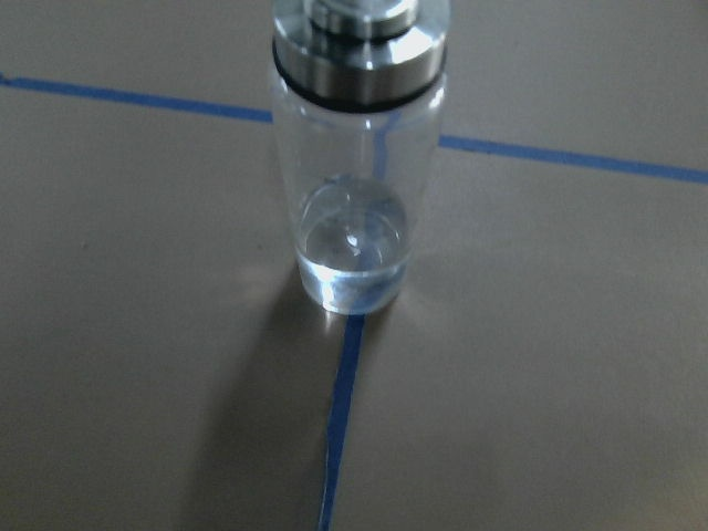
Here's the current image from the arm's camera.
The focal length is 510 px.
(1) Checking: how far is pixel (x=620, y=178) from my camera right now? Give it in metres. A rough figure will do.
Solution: I'd say 0.32 m.
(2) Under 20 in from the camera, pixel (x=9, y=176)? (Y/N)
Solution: Y
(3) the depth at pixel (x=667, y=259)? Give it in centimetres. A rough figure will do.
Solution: It's roughly 29 cm from the lens.
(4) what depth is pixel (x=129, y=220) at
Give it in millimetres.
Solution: 297 mm from the camera.
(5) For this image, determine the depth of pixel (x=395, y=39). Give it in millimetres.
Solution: Looks like 145 mm.
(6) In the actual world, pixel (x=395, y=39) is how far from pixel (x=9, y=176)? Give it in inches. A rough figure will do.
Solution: Best guess: 11 in.
